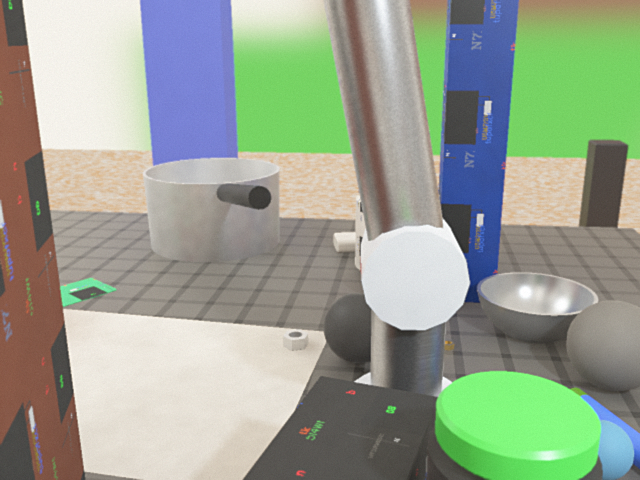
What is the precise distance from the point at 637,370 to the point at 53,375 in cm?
38.0

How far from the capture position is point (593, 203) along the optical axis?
170.9cm

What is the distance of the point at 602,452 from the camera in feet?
1.24

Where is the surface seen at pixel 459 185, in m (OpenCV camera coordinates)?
(0.132, -0.052, 0.624)

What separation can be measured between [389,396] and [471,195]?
326 mm

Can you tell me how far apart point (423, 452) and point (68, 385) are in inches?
7.10

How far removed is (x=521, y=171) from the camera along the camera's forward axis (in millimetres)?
4349

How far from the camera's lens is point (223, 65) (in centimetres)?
198.1

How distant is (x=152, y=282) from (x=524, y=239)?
1.557ft

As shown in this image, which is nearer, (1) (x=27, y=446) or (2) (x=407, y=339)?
(1) (x=27, y=446)

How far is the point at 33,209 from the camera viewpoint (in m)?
0.29

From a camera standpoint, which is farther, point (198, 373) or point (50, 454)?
point (198, 373)

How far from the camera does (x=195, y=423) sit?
1.488ft

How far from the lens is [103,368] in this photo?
0.53 m

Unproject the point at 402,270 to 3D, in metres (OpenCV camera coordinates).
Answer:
(0.046, 0.017, 0.364)

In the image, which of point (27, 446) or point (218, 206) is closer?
point (27, 446)

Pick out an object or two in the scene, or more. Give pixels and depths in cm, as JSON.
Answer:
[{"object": "ball", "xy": [607, 345], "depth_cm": 46.2}, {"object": "bowl", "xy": [535, 300], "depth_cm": 62.0}]

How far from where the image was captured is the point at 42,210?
0.30m
